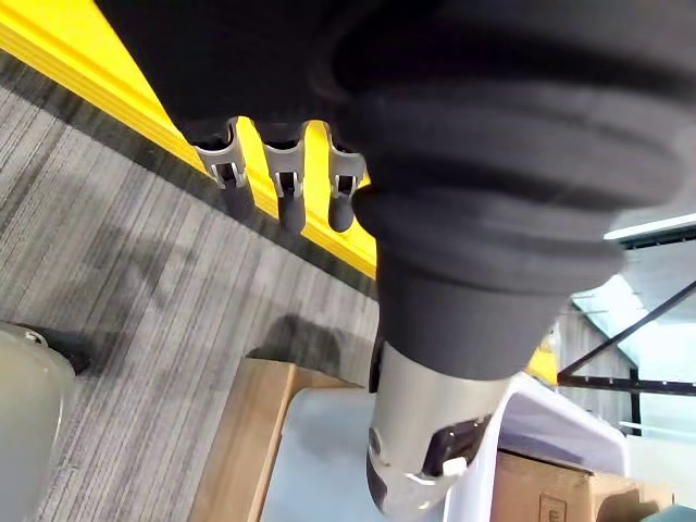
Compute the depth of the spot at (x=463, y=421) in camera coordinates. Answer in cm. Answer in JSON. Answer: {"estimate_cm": 6.5}
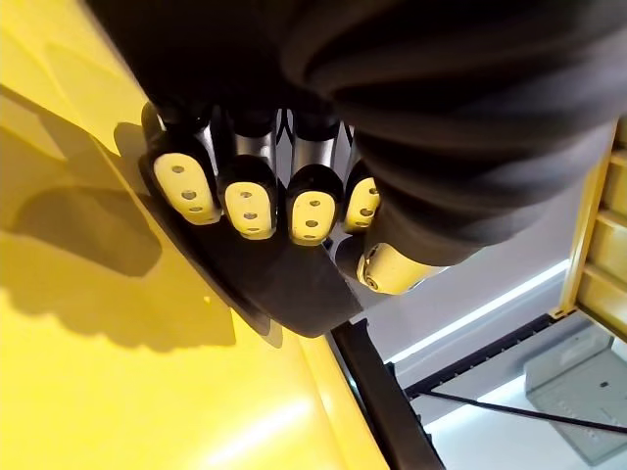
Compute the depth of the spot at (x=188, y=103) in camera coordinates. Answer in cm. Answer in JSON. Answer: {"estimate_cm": 8.2}
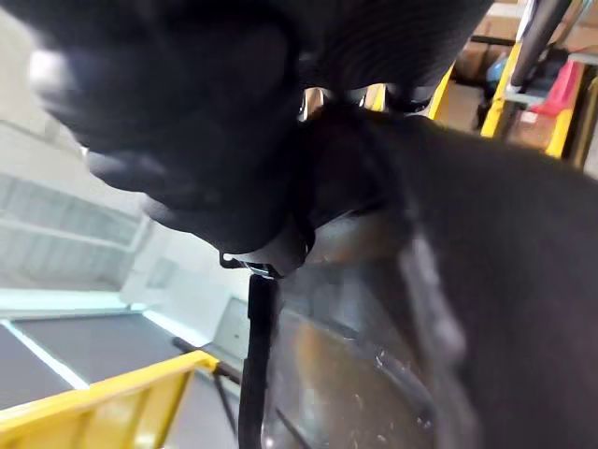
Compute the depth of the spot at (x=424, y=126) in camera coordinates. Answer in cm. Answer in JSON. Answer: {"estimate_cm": 7.9}
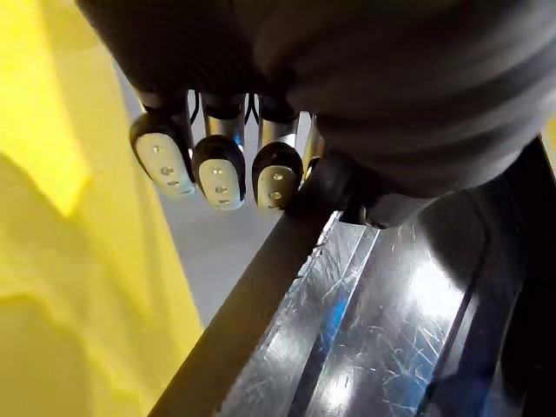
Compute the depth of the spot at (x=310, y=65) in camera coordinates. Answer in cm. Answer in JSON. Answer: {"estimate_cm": 5.9}
